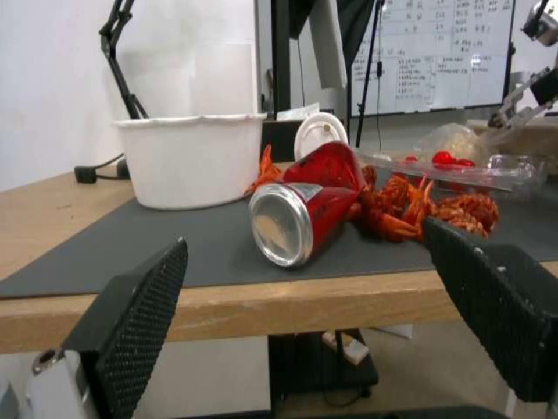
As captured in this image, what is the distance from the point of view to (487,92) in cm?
241.5

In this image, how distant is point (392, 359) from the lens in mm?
1268

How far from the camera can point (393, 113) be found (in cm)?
245.9

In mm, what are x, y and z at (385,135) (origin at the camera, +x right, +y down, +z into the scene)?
(1013, -543, 2654)

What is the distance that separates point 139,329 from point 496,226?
1.095ft

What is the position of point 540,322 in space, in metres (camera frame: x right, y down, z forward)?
(0.061, 0.019, 0.065)

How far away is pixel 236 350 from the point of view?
0.965 m

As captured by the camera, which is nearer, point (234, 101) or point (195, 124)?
point (195, 124)

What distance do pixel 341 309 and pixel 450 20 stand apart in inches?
109.71

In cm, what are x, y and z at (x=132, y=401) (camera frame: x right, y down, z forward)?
(-3.8, 3.8, 7.5)

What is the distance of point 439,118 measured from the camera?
2610mm

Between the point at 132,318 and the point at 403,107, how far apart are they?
2716mm

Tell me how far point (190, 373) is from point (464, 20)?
9.043 ft

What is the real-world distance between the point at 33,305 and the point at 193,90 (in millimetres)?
639

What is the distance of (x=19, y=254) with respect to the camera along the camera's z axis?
28.8 centimetres

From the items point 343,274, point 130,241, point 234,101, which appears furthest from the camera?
point 234,101

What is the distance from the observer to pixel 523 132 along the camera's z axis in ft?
1.442

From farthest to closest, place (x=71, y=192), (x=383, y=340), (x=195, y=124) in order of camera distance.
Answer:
(x=383, y=340) → (x=71, y=192) → (x=195, y=124)

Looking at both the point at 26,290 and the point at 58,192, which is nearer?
the point at 26,290

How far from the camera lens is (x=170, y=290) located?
9.8cm

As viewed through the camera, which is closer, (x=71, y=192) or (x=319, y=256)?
(x=319, y=256)

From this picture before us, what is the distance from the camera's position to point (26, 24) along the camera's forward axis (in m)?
0.743

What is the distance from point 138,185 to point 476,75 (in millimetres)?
2867
